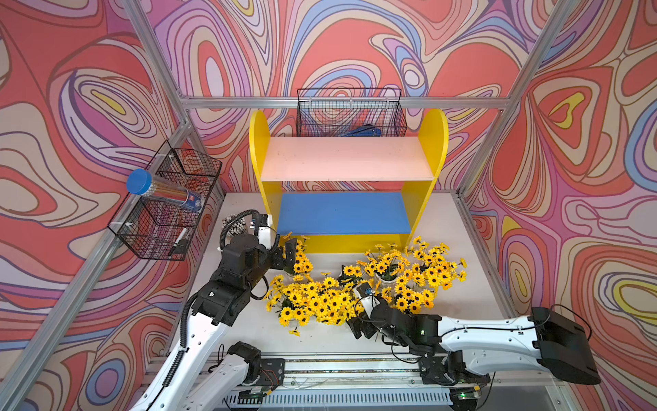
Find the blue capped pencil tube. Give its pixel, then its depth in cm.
(139, 182), 64.0 cm
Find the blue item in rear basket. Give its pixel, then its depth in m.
(370, 130), 0.878 m
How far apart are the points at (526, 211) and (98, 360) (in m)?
1.29
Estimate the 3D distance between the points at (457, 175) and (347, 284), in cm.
79.8
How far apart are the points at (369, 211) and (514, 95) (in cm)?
64.7
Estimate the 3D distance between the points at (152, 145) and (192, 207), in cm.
22.5
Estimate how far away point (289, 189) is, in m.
1.25
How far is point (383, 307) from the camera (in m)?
0.61
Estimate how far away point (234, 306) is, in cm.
47.1
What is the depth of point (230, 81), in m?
0.87
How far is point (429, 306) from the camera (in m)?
0.75
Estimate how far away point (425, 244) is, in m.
0.86
